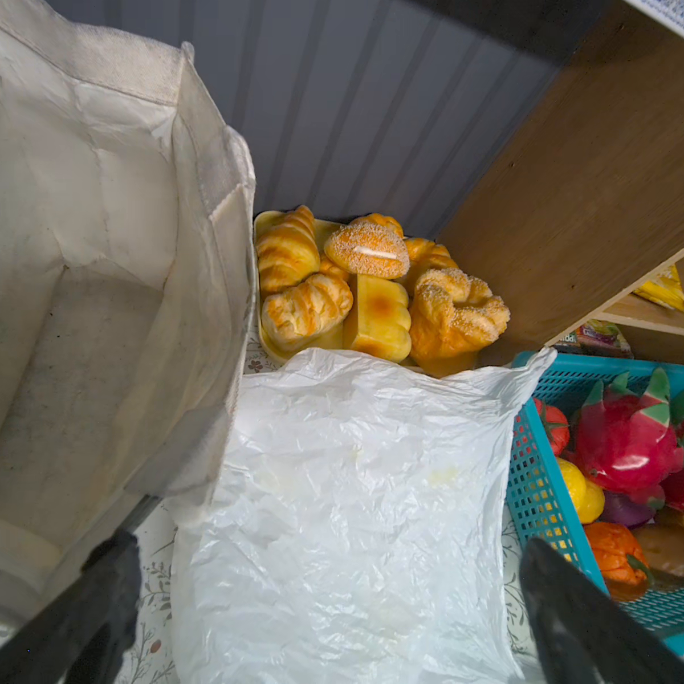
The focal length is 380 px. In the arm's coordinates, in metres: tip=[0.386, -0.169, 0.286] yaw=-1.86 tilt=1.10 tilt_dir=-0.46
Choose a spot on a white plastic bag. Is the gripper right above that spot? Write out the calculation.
White plastic bag: pixel (336, 573)
Spot straight below the gripper: (219, 606)
Offset right in the picture ≈ 0.087 m
Offset up in the picture ≈ 0.021 m
Picture right, in the arm's axes = (cos(yaw), sin(yaw)) = (cos(-1.86), sin(-1.86)) = (-0.285, -0.958)
Picture up, in the arm's axes = (-sin(yaw), cos(yaw)) = (0.958, -0.285)
Move = offset right * picture right + offset up * picture up = 0.087 * (-0.285, -0.958) + 0.021 * (0.958, -0.285) = (-0.005, -0.089) m
New position = tip + move = (0.386, -0.169) + (-0.005, -0.089) = (0.381, -0.258) m
Distance to move = sqrt((-0.005)^2 + (-0.089)^2) = 0.089 m
Lined up (within 0.02 m)? 0.089 >= 0.02, so no
